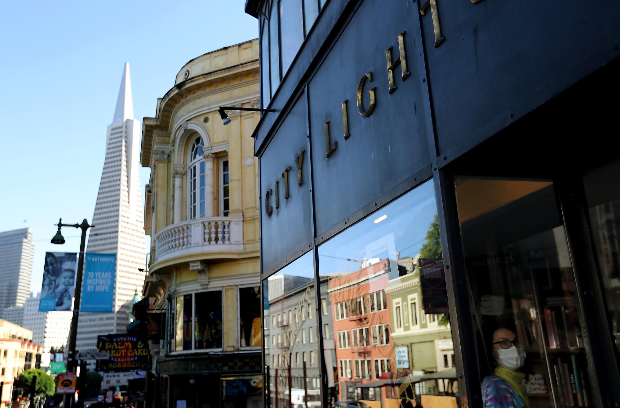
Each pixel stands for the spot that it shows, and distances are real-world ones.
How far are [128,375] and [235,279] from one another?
970 inches

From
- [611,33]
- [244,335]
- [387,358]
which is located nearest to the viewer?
[611,33]

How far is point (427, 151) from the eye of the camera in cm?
370

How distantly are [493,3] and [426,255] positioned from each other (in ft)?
5.69

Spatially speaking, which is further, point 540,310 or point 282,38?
point 282,38

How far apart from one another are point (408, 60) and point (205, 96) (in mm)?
16436

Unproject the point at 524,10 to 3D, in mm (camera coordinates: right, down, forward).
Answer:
(1171, -1058, 2900)

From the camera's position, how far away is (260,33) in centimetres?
934

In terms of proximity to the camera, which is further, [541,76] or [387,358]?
[387,358]

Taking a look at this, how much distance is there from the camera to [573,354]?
14.7ft

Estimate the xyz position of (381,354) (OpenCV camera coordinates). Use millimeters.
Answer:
(605, 1270, 4473)

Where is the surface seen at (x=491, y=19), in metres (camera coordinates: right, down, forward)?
(1.07, -1.09, 3.15)

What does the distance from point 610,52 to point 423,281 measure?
6.75 ft

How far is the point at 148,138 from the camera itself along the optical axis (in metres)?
24.8

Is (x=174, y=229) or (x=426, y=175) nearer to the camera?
(x=426, y=175)

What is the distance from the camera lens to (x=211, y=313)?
17625mm

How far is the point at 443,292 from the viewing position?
11.7ft

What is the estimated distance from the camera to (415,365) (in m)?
3.96

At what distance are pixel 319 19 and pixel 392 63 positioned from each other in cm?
209

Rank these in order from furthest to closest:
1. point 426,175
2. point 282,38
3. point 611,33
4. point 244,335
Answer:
point 244,335
point 282,38
point 426,175
point 611,33

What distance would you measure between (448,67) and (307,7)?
3777 millimetres

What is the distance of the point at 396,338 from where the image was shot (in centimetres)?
425

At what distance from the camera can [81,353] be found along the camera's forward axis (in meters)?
23.6
